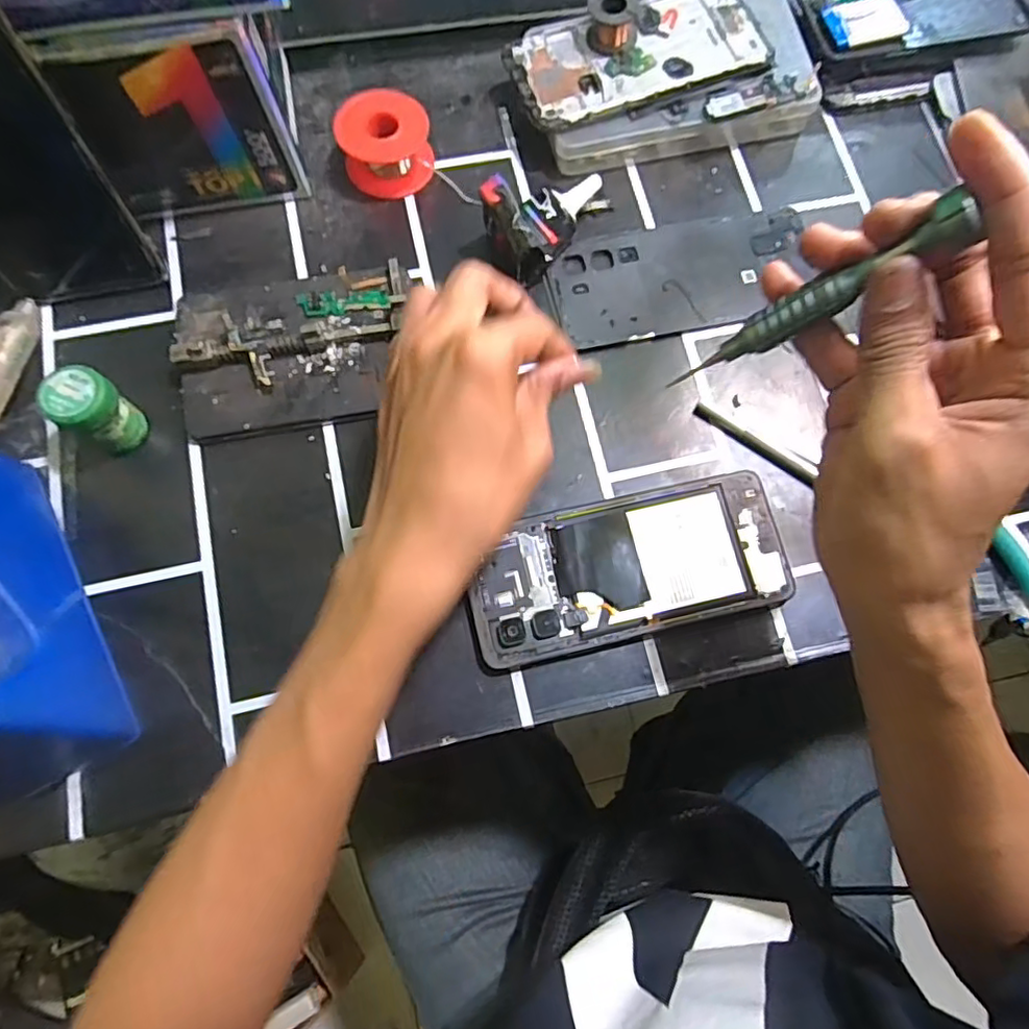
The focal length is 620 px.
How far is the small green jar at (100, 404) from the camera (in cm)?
31.5
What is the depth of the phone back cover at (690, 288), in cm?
37.4
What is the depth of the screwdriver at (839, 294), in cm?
21.4
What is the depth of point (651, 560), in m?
0.321
